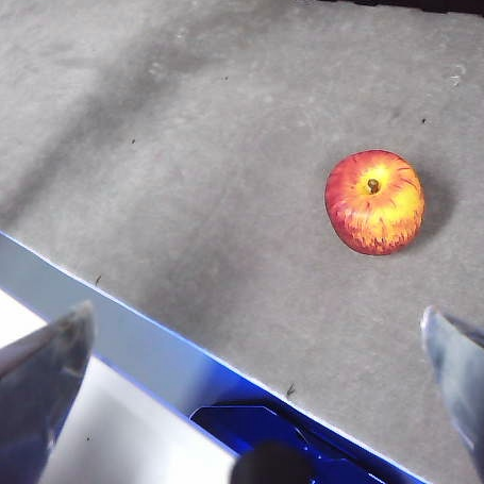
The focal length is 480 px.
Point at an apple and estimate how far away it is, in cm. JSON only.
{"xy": [373, 188], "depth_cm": 33.5}
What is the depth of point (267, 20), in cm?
53.1
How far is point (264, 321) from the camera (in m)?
0.384
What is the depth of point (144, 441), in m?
0.373
